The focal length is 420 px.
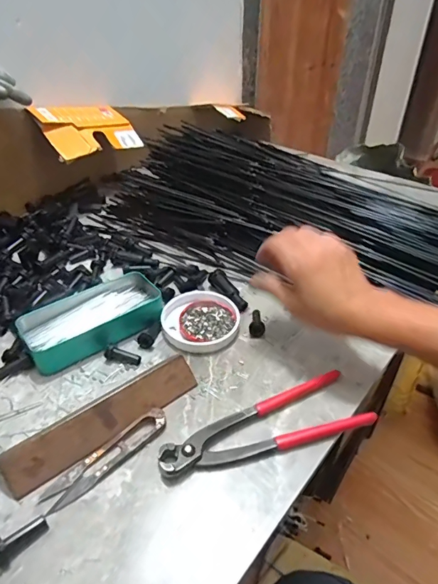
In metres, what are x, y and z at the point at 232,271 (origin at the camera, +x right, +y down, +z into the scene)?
(0.019, -0.029, 0.582)

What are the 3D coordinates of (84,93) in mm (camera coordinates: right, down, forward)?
(-327, -482, 1018)

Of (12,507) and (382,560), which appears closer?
(12,507)

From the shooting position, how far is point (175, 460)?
0.352m

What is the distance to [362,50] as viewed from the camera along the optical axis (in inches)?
67.59

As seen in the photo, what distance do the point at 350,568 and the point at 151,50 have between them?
49.94 inches

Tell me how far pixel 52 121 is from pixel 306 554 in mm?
1054

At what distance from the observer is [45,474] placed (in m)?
0.344

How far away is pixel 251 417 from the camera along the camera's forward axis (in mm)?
390

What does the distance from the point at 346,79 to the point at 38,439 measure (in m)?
1.839

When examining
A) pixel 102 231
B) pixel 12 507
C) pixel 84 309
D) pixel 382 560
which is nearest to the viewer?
pixel 12 507

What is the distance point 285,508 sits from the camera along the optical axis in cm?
34.1

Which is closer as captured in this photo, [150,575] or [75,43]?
[150,575]

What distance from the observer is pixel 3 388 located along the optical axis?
42.5 cm

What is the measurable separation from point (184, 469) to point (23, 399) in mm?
181

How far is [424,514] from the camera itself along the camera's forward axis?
110.4 cm

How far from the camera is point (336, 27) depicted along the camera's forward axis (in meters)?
1.699

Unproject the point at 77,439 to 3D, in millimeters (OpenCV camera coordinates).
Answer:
(-122, 127, 362)

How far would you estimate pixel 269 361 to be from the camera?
17.81 inches

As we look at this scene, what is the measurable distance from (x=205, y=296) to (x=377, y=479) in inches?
36.92

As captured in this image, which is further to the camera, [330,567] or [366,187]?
[330,567]

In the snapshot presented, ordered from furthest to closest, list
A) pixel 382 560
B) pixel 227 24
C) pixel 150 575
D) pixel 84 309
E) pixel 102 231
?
1. pixel 382 560
2. pixel 227 24
3. pixel 102 231
4. pixel 84 309
5. pixel 150 575

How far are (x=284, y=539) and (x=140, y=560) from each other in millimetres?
827
